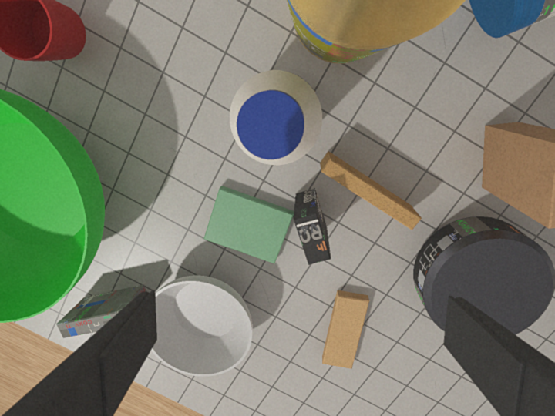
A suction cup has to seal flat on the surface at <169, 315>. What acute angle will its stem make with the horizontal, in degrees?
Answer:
44 degrees
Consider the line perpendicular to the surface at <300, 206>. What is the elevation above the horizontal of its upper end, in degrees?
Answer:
0 degrees
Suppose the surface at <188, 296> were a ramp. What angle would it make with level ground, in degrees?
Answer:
0 degrees
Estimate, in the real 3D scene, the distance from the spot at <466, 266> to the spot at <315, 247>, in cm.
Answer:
10.3 cm
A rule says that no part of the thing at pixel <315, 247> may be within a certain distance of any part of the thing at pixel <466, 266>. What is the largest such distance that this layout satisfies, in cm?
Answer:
6.9 cm
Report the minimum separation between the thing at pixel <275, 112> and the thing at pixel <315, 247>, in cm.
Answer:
3.5 cm
